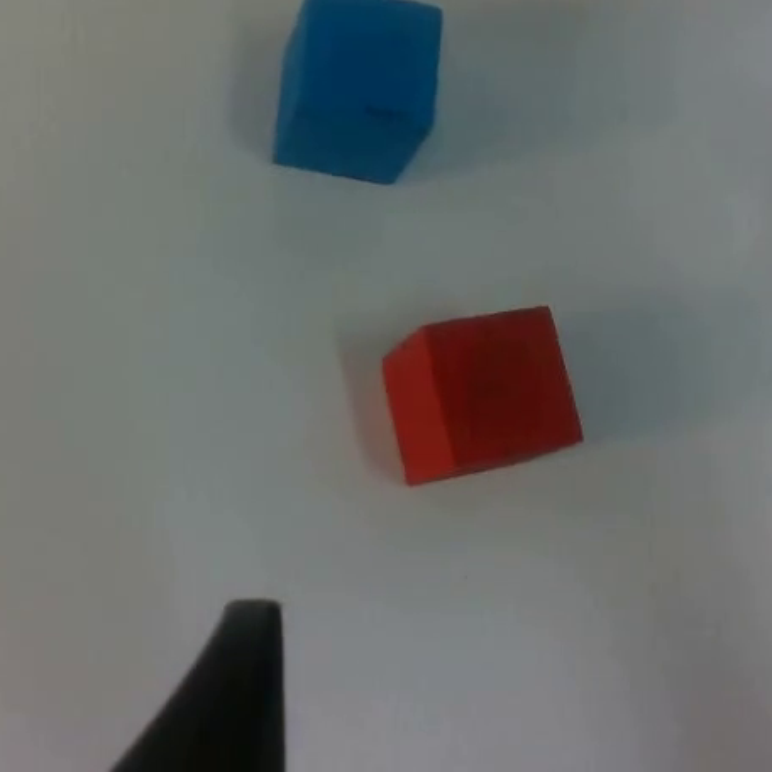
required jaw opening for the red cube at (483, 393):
0.066 meters
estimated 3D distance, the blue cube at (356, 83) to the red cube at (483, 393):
0.115 meters
